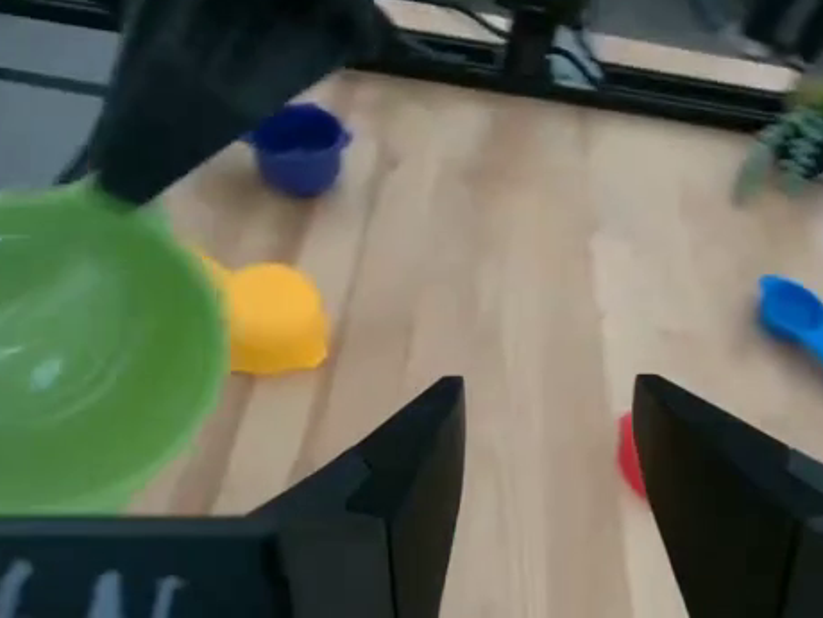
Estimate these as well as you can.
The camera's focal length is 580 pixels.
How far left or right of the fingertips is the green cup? 117 mm left
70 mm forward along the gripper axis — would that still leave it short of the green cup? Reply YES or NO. NO
